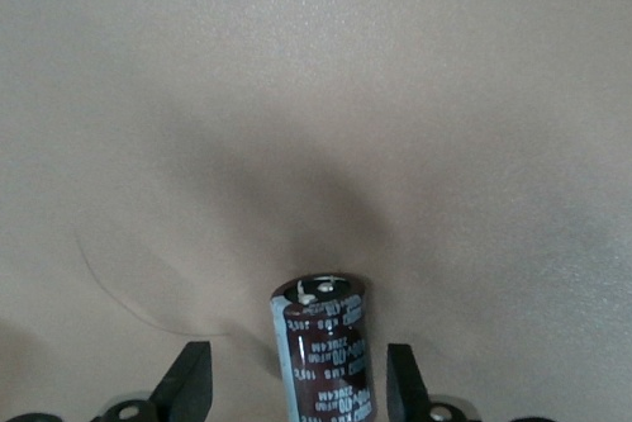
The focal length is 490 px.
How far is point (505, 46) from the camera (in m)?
0.150
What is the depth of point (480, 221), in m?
0.162
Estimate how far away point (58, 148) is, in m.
0.166
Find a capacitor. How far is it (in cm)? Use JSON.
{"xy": [319, 325], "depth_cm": 14.5}
